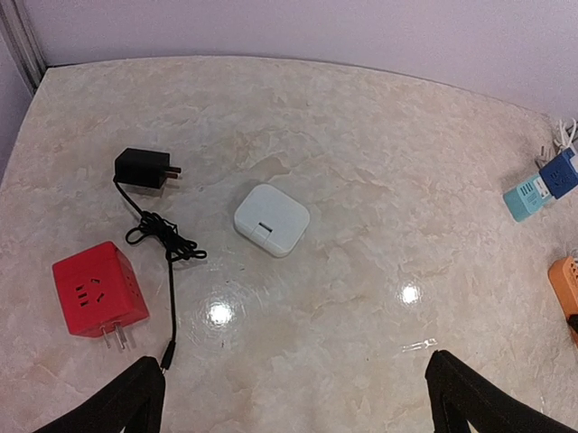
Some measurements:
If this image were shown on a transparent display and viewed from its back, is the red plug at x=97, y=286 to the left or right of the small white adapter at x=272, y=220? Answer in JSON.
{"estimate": "right"}
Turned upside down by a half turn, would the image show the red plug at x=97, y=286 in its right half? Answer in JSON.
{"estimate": "yes"}
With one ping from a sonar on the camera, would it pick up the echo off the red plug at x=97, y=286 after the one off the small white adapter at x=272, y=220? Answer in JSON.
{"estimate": "no"}
